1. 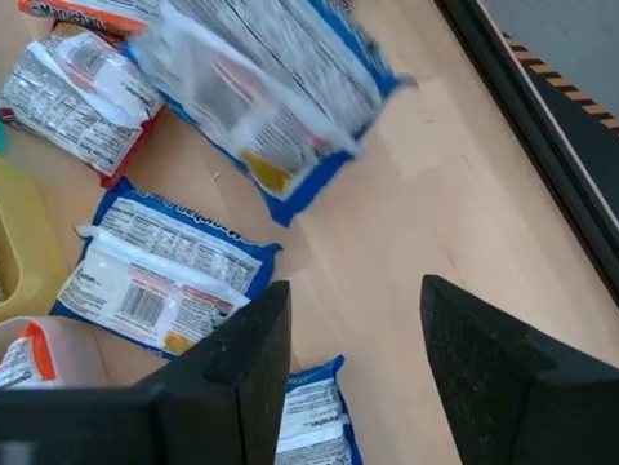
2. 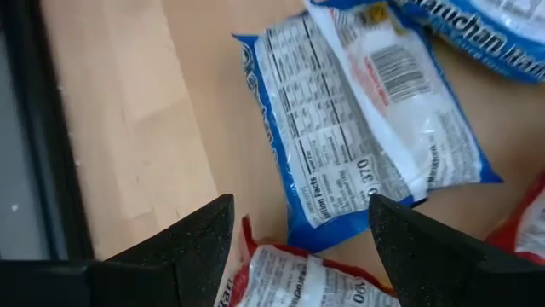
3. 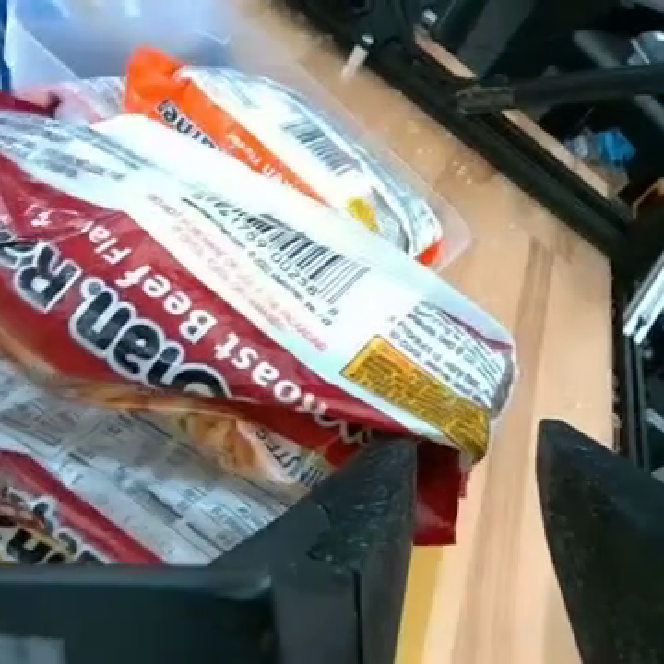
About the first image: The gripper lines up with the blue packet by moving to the left.
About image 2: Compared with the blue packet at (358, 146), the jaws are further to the left in the image.
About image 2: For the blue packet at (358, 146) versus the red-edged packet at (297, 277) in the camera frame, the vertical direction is up.
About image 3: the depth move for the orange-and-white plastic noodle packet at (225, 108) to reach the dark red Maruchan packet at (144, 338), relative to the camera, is closer
